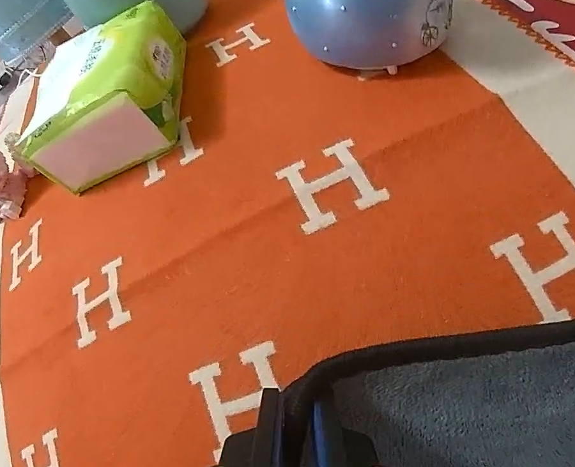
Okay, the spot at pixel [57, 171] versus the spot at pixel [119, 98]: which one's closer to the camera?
the spot at pixel [119, 98]
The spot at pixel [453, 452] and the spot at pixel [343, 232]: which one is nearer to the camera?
the spot at pixel [453, 452]
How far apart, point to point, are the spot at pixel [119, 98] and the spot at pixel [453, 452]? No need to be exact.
around 240 millimeters
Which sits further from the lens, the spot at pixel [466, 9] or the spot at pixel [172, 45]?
the spot at pixel [172, 45]
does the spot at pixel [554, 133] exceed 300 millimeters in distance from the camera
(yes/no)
no
